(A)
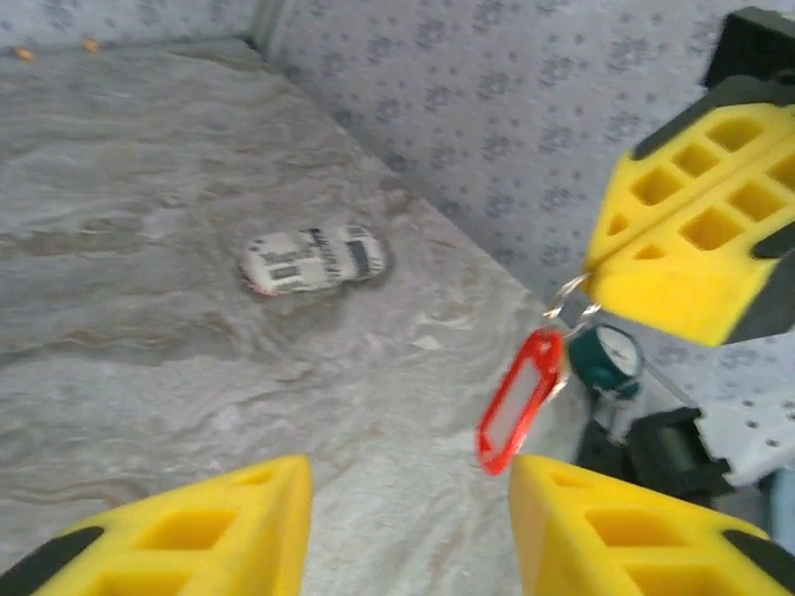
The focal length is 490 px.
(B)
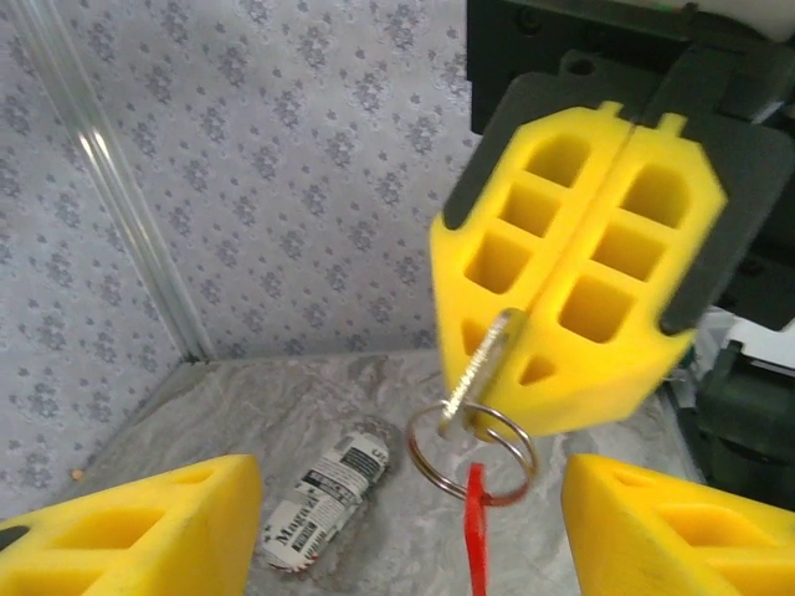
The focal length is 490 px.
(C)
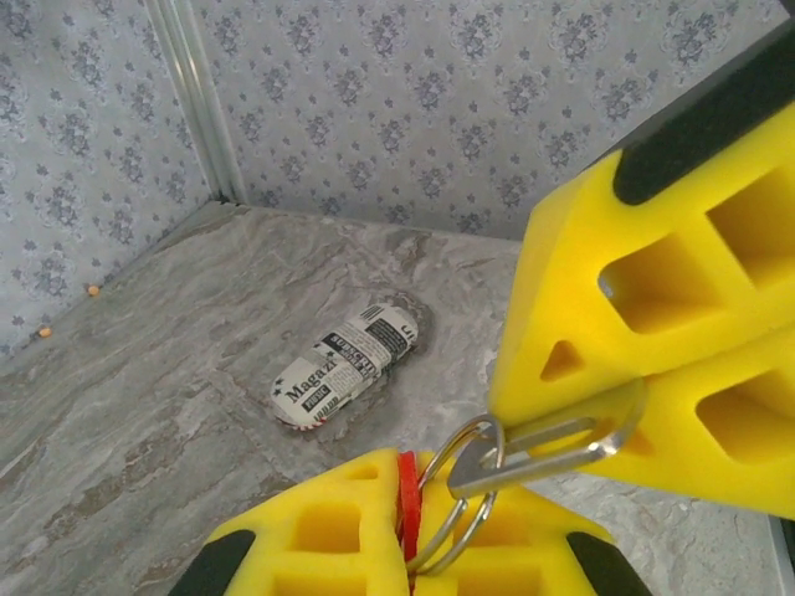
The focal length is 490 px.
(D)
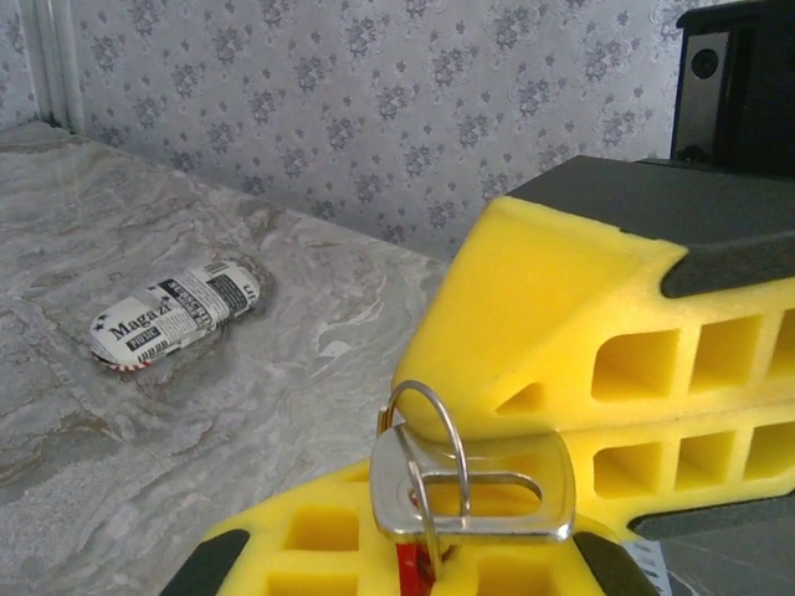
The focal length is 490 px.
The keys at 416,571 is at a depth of 5.6 cm.
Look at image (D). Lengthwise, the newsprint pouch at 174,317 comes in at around 16.3 cm.
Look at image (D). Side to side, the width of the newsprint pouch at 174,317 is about 6.4 cm.
